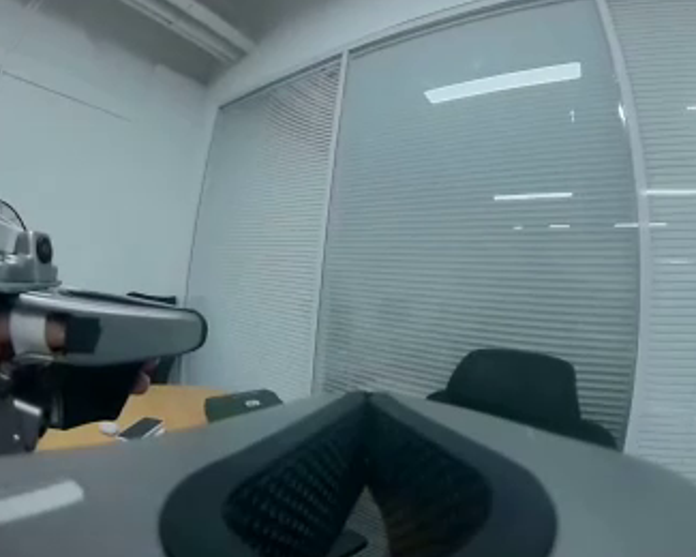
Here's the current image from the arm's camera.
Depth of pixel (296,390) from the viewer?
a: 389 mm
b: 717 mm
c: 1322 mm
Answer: c
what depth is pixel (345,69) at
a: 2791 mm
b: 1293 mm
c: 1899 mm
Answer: b
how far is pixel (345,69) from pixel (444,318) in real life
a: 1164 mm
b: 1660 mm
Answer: a
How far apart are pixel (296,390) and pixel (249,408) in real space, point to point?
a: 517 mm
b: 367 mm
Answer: b
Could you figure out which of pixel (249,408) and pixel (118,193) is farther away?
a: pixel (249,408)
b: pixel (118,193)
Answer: b
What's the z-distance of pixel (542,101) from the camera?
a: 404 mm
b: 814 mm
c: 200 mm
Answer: b
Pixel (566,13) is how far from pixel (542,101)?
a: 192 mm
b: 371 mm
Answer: b
